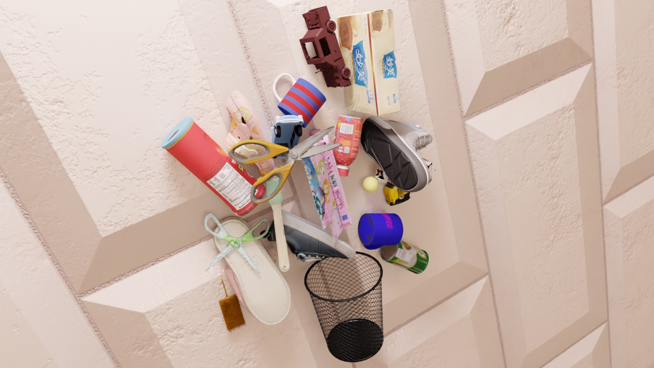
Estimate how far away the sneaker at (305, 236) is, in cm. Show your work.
Edge pixels: (281, 212), (354, 255)
True size across the line of sight ~ 19.7 cm
Size in pixels = sqrt((354 - 281)**2 + (255 - 212)**2) = 85 px
Focal length ~ 470 px
Depth = focal length * true size / size in pixels = 470 * 19.7 / 85 = 108.9 cm
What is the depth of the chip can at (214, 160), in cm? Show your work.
Edge pixels: (172, 129), (254, 207)
True size across the line of sight ~ 23.1 cm
Size in pixels = sqrt((254 - 172)**2 + (207 - 129)**2) = 113 px
Depth = focal length * true size / size in pixels = 470 * 23.1 / 113 = 96.1 cm
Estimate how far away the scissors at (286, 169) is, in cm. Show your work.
Edge pixels: (250, 190), (340, 145)
True size across the line of sight ~ 19.9 cm
Size in pixels = sqrt((340 - 250)**2 + (190 - 145)**2) = 101 px
Depth = focal length * true size / size in pixels = 470 * 19.9 / 101 = 92.6 cm
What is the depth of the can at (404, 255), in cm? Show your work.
Edge pixels: (380, 247), (426, 266)
True size across the line of sight ~ 13.2 cm
Size in pixels = sqrt((426 - 380)**2 + (266 - 247)**2) = 50 px
Depth = focal length * true size / size in pixels = 470 * 13.2 / 50 = 124.1 cm
